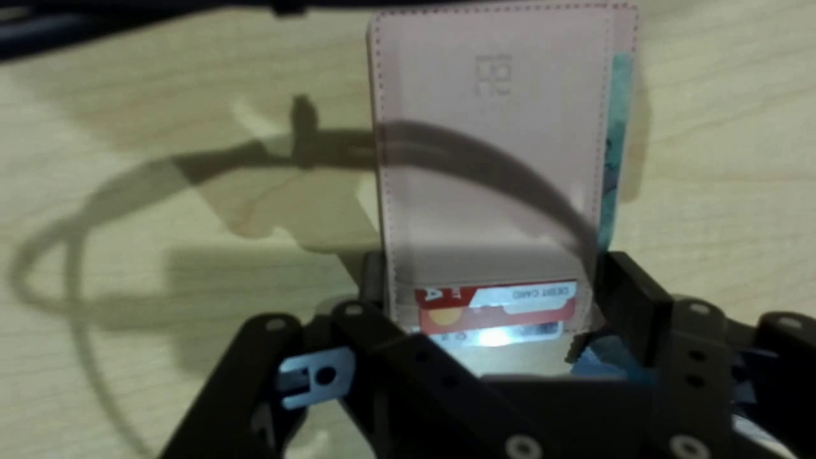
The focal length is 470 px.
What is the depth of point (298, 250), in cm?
15.6
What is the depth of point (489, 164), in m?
0.139
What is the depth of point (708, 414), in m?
0.078
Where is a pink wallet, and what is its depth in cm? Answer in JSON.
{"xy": [491, 71], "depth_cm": 13.0}
